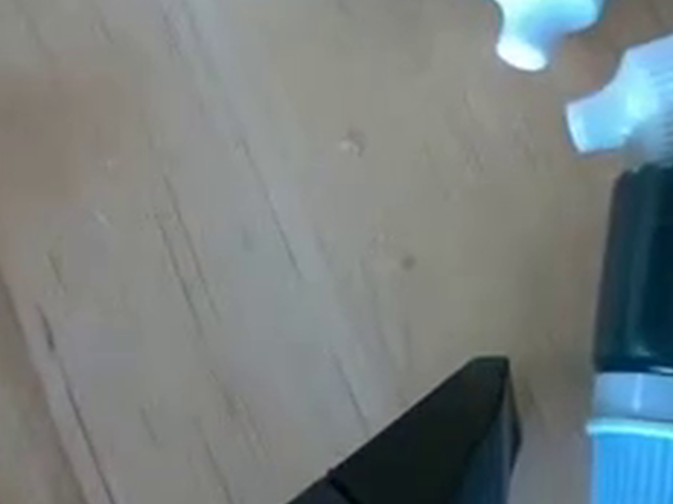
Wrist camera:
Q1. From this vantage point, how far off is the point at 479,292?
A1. 11 cm or so.

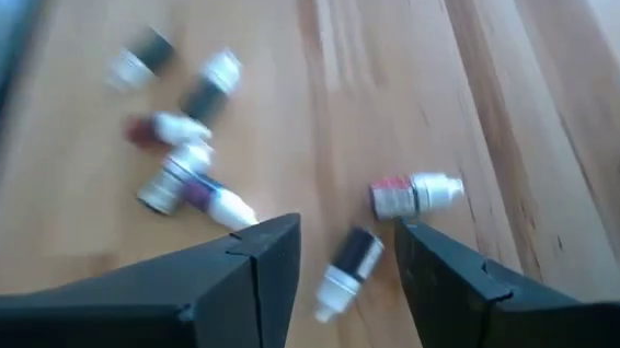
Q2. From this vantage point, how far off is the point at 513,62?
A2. 22 cm or so.

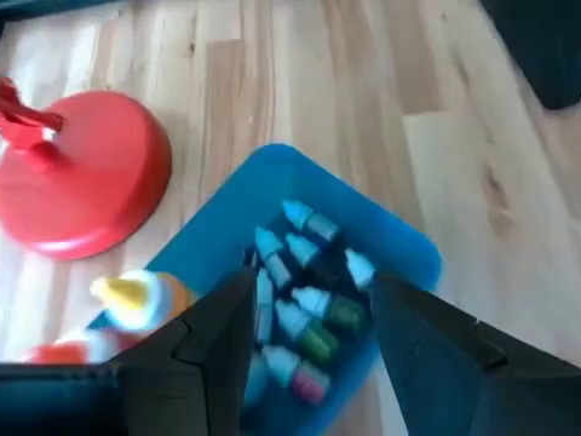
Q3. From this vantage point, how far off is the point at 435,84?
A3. 32 cm or so.

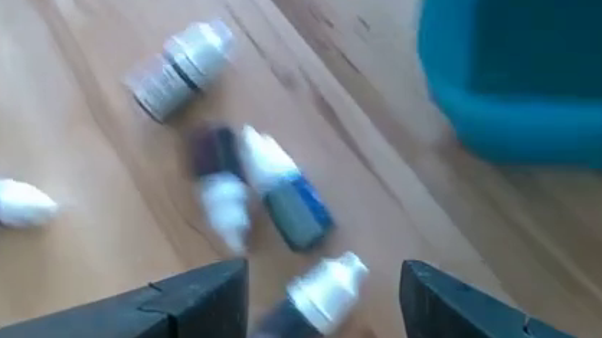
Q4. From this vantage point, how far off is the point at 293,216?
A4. 16 cm or so.

